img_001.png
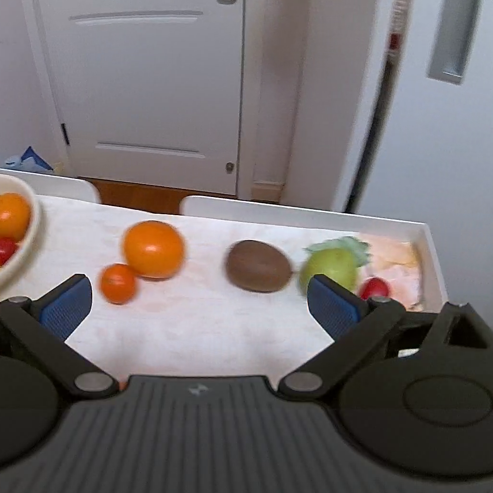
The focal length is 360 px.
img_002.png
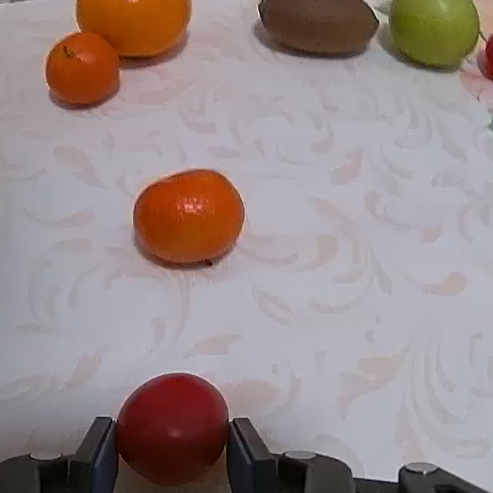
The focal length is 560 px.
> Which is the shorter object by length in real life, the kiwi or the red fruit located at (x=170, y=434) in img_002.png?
The red fruit
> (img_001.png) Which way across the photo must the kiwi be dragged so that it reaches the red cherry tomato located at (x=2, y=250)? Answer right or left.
Left
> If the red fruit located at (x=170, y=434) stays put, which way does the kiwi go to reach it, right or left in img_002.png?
Left
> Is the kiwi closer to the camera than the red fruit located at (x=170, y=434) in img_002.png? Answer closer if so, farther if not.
Farther
